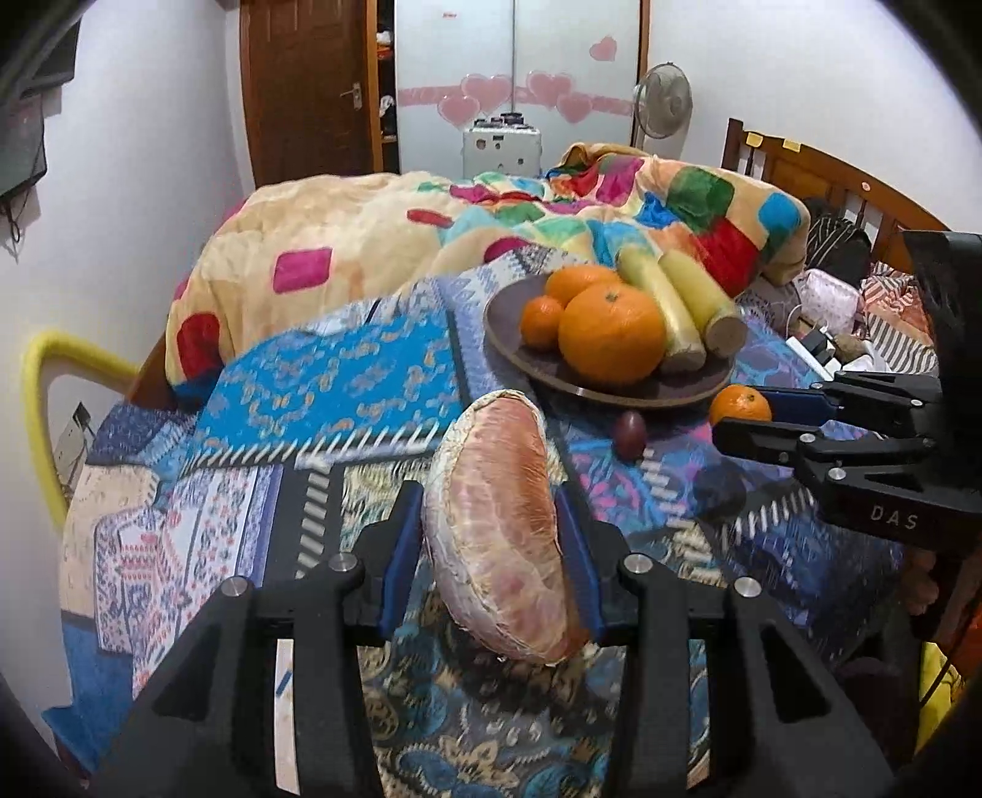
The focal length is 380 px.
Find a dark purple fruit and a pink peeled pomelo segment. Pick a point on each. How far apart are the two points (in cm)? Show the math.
Dark purple fruit: at (629, 430), depth ≈ 19.5 cm
Pink peeled pomelo segment: at (489, 511), depth ≈ 10.2 cm
Gap across the image ≈ 7.6 cm
Depth gap = 19.5 − 10.2 = 9.3 cm
Total distance = √(gap across the image² + depth gap²) = √(7.6² + 9.3²) = 12.0 cm
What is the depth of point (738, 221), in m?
0.538
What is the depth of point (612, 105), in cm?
162.1
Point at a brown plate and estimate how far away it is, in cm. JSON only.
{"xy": [663, 389], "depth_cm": 22.9}
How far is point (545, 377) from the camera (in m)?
0.217
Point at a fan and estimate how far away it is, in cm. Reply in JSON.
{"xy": [663, 95], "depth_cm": 119.6}
